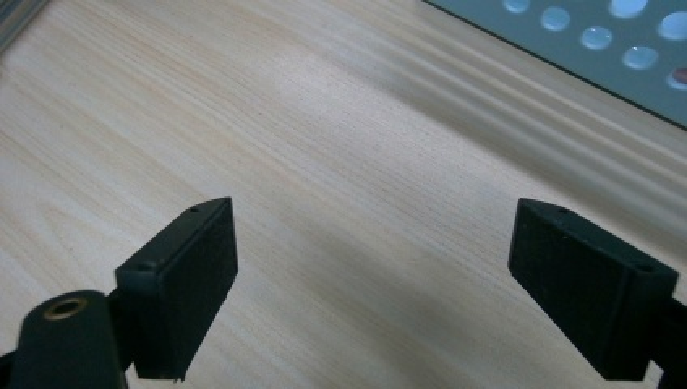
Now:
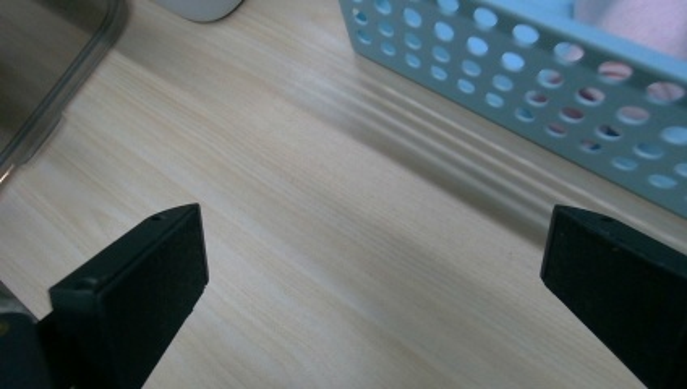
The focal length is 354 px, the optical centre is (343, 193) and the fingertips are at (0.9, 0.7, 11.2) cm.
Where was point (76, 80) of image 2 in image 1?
[17, 20]
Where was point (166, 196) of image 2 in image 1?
[150, 186]
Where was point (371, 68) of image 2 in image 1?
[439, 20]
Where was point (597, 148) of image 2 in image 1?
out of view
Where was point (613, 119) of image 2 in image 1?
out of view
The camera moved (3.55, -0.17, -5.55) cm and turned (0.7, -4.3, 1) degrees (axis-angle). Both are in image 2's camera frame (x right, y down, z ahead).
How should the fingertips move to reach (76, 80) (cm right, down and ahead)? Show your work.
Same point in image 1: (17, 20)
Lens distortion: small
Corrected for the turn = (17, 20) rotated by (-0.7, 4.3, -1) degrees = (62, 41)
Parallax in y = 41 - 80 = -39 px
Pixels from centre = 41 - 193 = -152 px
Depth = (focal length × move down - pixels from centre × move ahead) / parallax = (354 × (-0.17) - (-152) × (-5.55)) / (-39) = (-60.18 - 843.6) / (-39) = -903.78 / (-39) = 23.2 cm
Right of the camera ≈ -17.7 cm
Down from the camera ≈ -7.6 cm
Offset = (right, down, depth) - fingertips = (-17.7, -7.6, 23.2) - (0.9, 0.7, 11.2) = (-18.6, -8.3, 12.0) cm
Between the fingers? no
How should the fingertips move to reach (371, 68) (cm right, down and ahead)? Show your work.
Same point in image 1: (439, 20)
Lens distortion: small
Corrected for the turn = (439, 20) rotated by (-0.7, 4.3, -1) degrees = (464, 19)
Parallax in x = 464 - 371 = 93 px
Pixels from centre = 464 - 343 = 121 px
Depth = (focal length × move right - pixels from centre × move ahead) / parallax = (354 × 3.55 - 121 × (-5.55)) / 93 = (1256.7 - (-671.55)) / 93 = 1928.25 / 93 = 20.7 cm
Right of the camera = (x - centre x) × depth / focal length = (371 - 343) × 20.7 / 354 = 1.6 cm
Down from the camera = (y - centre y) × depth / focal length = (68 - 193) × 20.7 / 354 = -7.3 cm
Offset = (right, down, depth) - fingertips = (1.6, -7.3, 20.7) - (0.9, 0.7, 11.2) = (0.7, -8.0, 9.5) cm
Between the fingers? no
